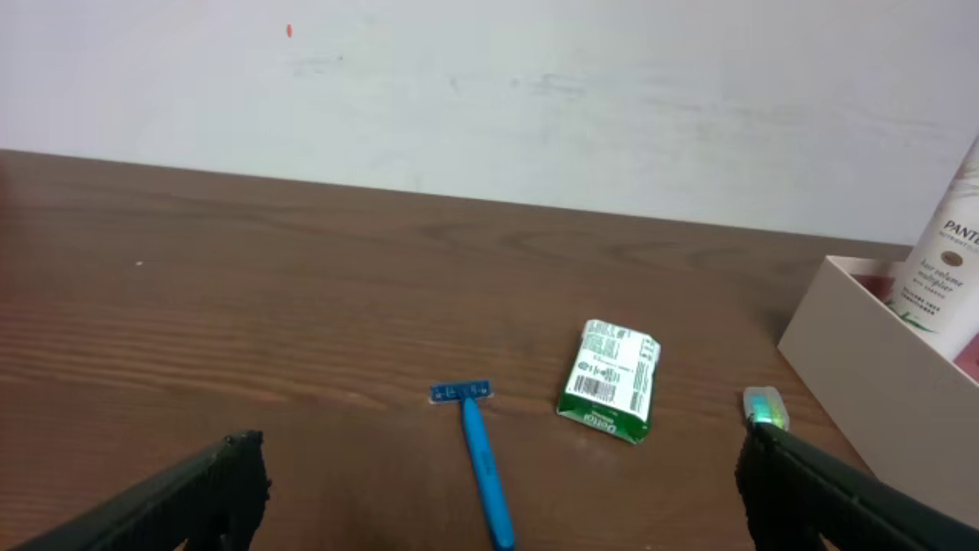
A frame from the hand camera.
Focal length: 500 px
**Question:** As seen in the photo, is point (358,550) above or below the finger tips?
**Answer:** Point (358,550) appears below the finger tips in the photo.

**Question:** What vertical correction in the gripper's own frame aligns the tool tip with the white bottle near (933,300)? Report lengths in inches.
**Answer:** It's 2.9 inches down.

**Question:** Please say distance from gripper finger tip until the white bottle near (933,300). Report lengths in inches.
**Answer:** Estimated at 13.6 inches.

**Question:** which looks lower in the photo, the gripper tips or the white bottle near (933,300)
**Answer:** The gripper tips are lower in the photo.

